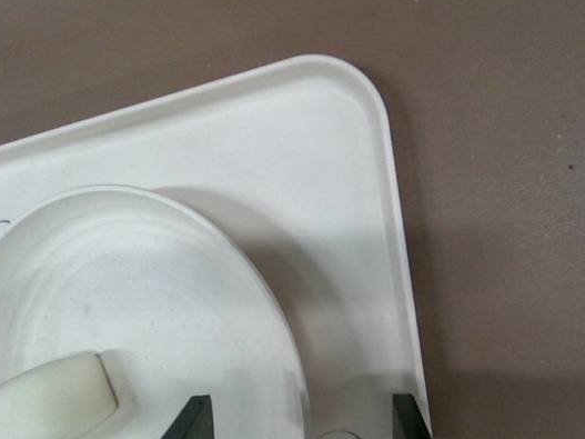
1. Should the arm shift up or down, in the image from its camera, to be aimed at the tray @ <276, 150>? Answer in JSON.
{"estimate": "up"}
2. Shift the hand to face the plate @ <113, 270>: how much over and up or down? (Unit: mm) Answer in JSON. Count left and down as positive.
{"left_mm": 95, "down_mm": -46}
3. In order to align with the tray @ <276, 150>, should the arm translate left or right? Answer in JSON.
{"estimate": "left"}
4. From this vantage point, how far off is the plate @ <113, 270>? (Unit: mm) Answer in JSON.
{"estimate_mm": 210}
